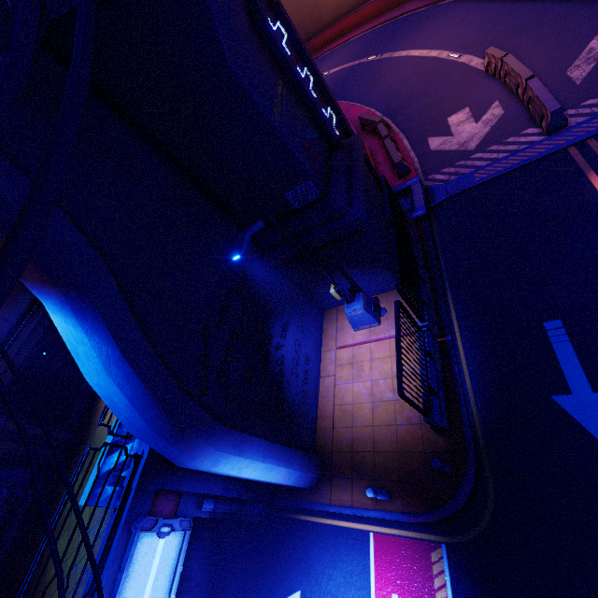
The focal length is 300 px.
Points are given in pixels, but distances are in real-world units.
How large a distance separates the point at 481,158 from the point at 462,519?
1241cm

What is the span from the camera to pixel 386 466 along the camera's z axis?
26.8 feet

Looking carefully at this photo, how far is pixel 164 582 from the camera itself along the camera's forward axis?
21.8 ft

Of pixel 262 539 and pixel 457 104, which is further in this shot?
pixel 457 104

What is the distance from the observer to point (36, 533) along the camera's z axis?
29.7 ft

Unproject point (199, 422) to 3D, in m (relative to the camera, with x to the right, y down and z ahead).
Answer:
(-2.11, 2.63, 6.34)

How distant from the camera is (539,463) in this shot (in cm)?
654

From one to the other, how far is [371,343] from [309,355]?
2.25m

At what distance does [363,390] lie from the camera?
973 centimetres

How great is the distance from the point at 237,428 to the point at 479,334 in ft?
23.7

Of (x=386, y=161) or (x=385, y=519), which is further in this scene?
(x=386, y=161)

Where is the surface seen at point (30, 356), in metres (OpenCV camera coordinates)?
(-9.70, 2.08, 10.80)

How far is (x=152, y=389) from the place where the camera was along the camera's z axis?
18.9 ft

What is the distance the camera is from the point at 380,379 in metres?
9.56

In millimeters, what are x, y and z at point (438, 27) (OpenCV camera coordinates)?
(9453, -18369, 20234)

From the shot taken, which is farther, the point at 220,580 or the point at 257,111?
the point at 220,580

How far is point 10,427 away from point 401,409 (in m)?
12.4

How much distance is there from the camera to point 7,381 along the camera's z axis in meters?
10.1

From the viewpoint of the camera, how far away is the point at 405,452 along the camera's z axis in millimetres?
8055

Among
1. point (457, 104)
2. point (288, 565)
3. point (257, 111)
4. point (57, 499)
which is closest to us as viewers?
point (257, 111)

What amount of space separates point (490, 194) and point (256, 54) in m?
9.02

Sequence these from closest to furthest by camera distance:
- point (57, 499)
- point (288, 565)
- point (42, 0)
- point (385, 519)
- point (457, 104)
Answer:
point (42, 0) → point (385, 519) → point (288, 565) → point (57, 499) → point (457, 104)

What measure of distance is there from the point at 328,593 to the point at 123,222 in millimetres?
10350
